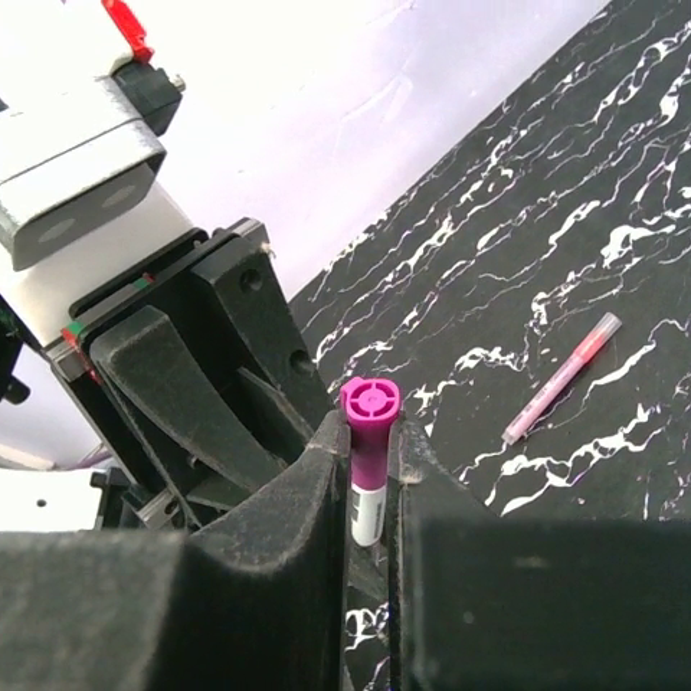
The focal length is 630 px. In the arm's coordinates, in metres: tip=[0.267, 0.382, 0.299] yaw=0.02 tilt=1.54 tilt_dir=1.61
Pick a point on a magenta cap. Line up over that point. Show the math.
Magenta cap: pixel (369, 396)
Where the gripper would land: (682, 644)
Error right in the picture: about 0.009 m (measured in the arm's xy plane; from this camera angle, the point appears left of the landing spot)
Error up in the picture: about -0.002 m
Picture right, in the arm's axes = (cos(yaw), sin(yaw)) = (cos(0.02), sin(0.02)) = (1.000, 0.020)
Picture up, in the arm's axes = (-sin(yaw), cos(yaw)) = (-0.020, 1.000)
Move = error right * picture right + error up * picture up = 0.009 * (1.000, 0.020) + (-0.002) * (-0.020, 1.000) = (0.009, -0.002) m
Target = tip + move = (0.267, 0.382) + (0.009, -0.002) = (0.276, 0.380) m
Distance to move = sqrt(0.009^2 + (-0.002)^2) = 0.009 m
Lined up to begin with (within 0.02 m)? 0.009 < 0.02, so yes
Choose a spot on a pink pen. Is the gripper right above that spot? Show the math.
Pink pen: pixel (611, 323)
Where the gripper would land: (682, 644)
Error right in the picture: about 0.012 m (measured in the arm's xy plane; from this camera angle, the point appears left of the landing spot)
Error up in the picture: about 0.212 m
Picture right, in the arm's axes = (cos(yaw), sin(yaw)) = (cos(0.02), sin(0.02)) = (1.000, 0.020)
Picture up, in the arm's axes = (-sin(yaw), cos(yaw)) = (-0.020, 1.000)
Move = error right * picture right + error up * picture up = 0.012 * (1.000, 0.020) + 0.212 * (-0.020, 1.000) = (0.008, 0.212) m
Target = tip + move = (0.267, 0.382) + (0.008, 0.212) = (0.275, 0.594) m
Distance to move = sqrt(0.008^2 + 0.212^2) = 0.212 m
Lined up (within 0.02 m)? 0.212 >= 0.02, so no
